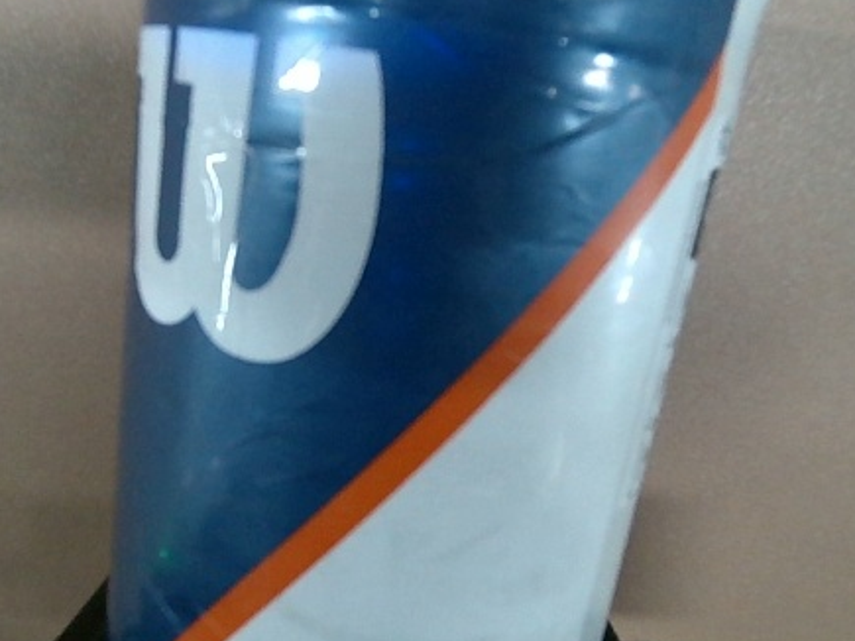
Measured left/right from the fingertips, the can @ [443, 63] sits 0.6 in to the right.
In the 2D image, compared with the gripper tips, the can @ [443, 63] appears higher.
